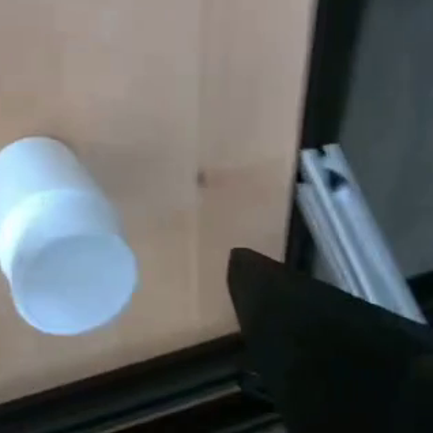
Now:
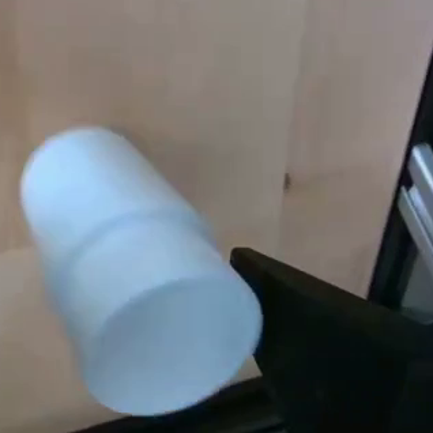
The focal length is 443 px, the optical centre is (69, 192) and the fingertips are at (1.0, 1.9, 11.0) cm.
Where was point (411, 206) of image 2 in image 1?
[304, 199]
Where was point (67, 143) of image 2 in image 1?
[16, 149]
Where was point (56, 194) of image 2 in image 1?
[5, 187]
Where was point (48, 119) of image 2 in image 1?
[4, 131]
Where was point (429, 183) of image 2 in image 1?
[314, 179]
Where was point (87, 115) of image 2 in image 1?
[35, 127]
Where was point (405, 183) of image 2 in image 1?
[299, 180]
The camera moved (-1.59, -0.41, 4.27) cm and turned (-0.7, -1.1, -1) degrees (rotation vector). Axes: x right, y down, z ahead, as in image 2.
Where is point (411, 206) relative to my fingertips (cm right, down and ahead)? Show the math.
Same point in image 1: (304, 199)
Lens distortion: small
Without the rotation = (304, 199) rotated by (0.7, 1.1, 1) degrees = (315, 198)
Parallax in x = 315 - 411 = -96 px
Pixels from centre = 315 - 69 = 246 px
Depth = (focal length * move right - pixels from centre * move ahead) / parallax = (443 * (-1.59) - 246 * 4.27) / (-96) = (-704.37 - 1050.42) / (-96) = -1754.79 / (-96) = 18.3 cm
Right of the camera ≈ 14.4 cm
Down from the camera ≈ 0.6 cm
Offset = (right, down, depth) - fingertips = (14.4, 0.6, 18.3) - (1.0, 1.9, 11.0) = (13.4, -1.3, 7.3) cm
Between the fingers? no
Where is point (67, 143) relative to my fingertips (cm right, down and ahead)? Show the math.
Same point in image 1: (16, 149)
Lens distortion: small
Without the rotation = (16, 149) rotated by (0.7, 1.1, 1) degrees = (25, 143)
Parallax in x = 25 - 67 = -42 px
Pixels from centre = 25 - 69 = -44 px
Depth = (focal length * move right - pixels from centre * move ahead) / parallax = (443 * (-1.59) - (-44) * 4.27) / (-42) = (-704.37 - (-187.88)) / (-42) = -516.49 / (-42) = 12.3 cm
Right of the camera = (x - centre x) * depth / focal length = (67 - 69) * 12.3 / 443 = -0.1 cm
Down from the camera = (y - centre y) * depth / focal length = (143 - 192) * 12.3 / 443 = -1.4 cm
Offset = (right, down, depth) - fingertips = (-0.1, -1.4, 12.3) - (1.0, 1.9, 11.0) = (-1.1, -3.3, 1.3) cm
Between the fingers? no
